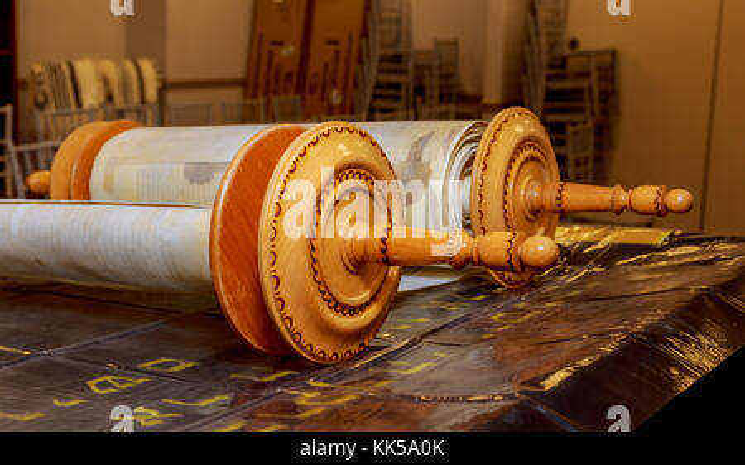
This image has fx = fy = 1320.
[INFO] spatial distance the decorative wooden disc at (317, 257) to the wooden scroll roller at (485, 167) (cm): 31.5
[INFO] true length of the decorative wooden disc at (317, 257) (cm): 18.0
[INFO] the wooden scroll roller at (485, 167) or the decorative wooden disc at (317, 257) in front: decorative wooden disc
